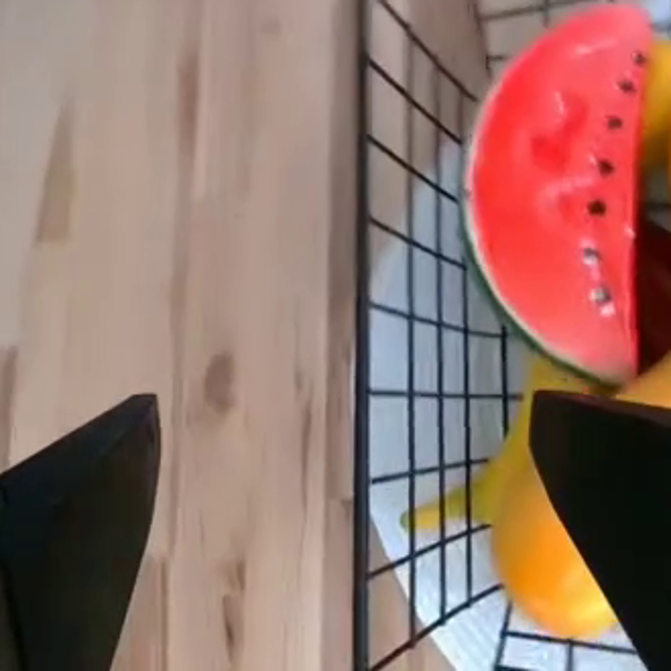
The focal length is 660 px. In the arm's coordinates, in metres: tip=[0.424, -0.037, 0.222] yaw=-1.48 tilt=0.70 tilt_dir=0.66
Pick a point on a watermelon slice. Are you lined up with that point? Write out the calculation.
Watermelon slice: at (564, 184)
Going straight down, the gripper lands at: (502, 436)
Gap right in the image: about 0.035 m
Gap up in the image: about 0.089 m
Image right, in the arm's axes = (cos(yaw), sin(yaw)) = (cos(-1.48), sin(-1.48)) = (0.091, -0.996)
Image up, in the arm's axes = (-sin(yaw), cos(yaw)) = (0.996, 0.091)
Move = gap right * image right + gap up * image up = 0.035 * (0.091, -0.996) + 0.089 * (0.996, 0.091) = (0.092, -0.027) m
Target = tip + move = (0.424, -0.037) + (0.092, -0.027) = (0.516, -0.064) m
Length of the move = sqrt(0.092^2 + (-0.027)^2) = 0.096 m
Lined up (within 0.02 m)? 0.096 >= 0.02, so no
